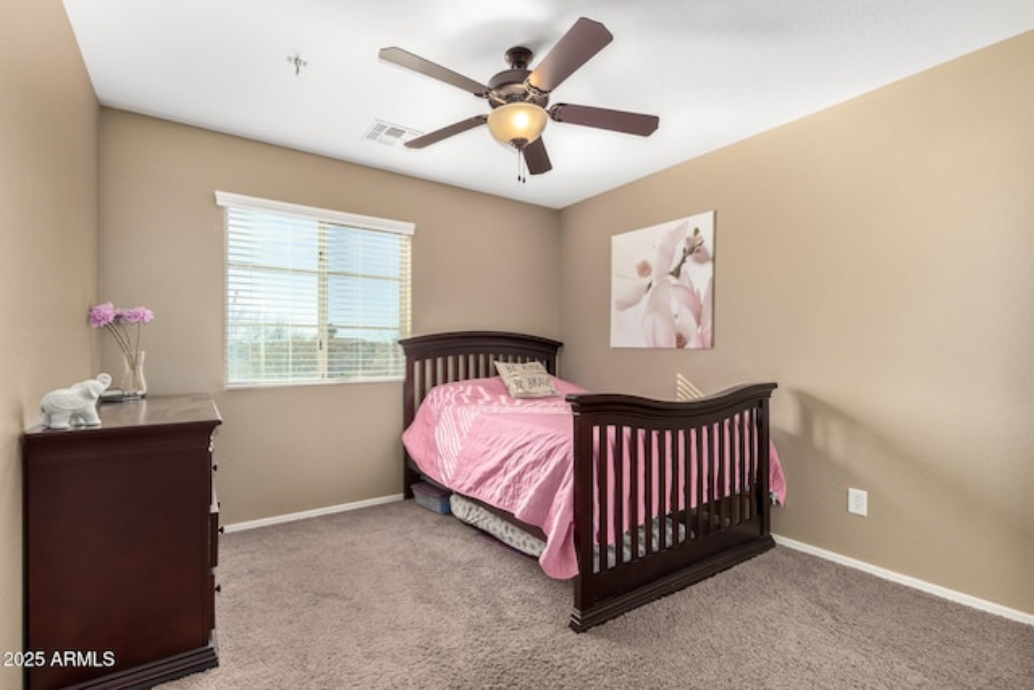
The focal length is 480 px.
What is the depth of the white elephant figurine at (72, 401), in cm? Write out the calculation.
Edge pixels: (42, 425), (110, 376)
Actual size ≈ 26.8 cm
Apparent size = √((110 - 42)² + (425 - 376)²) = 84 px
Depth = focal length × actual size / apparent size = 480 × 26.8 / 84 = 153.1 cm
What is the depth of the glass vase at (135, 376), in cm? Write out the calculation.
Edge pixels: (138, 350), (138, 397)
Actual size ≈ 25.0 cm
Apparent size = 397 - 350 = 47 px
Depth = focal length × actual size / apparent size = 480 × 25.0 / 47 = 255.3 cm
